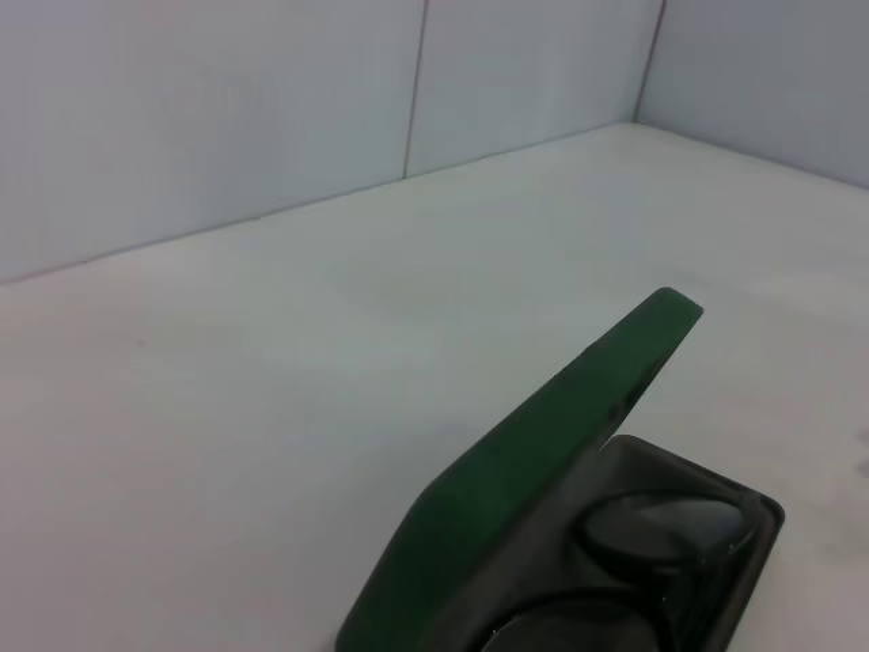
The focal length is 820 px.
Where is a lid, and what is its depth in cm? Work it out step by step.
Pixel: (454, 526)
Edge pixels: (478, 443), (539, 498)
Size in the image = sqrt((539 - 478)^2 + (498 - 443)^2) = 82 px
Actual size: about 1.8 cm
Distance = focal length * actual size / size in the image = 820 * 1.8 / 82 = 18.0 cm
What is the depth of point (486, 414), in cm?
34.2
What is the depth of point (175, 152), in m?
0.417
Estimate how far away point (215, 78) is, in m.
0.417
